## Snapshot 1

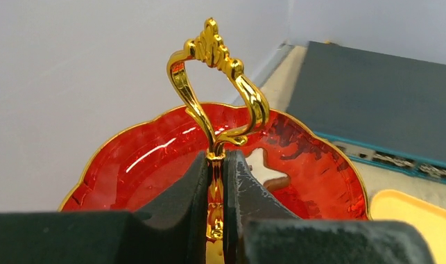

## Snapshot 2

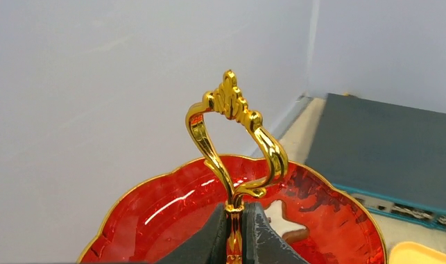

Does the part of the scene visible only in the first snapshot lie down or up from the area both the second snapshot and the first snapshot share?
Down
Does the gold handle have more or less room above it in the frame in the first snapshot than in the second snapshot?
Less
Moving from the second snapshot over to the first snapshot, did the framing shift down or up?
Down
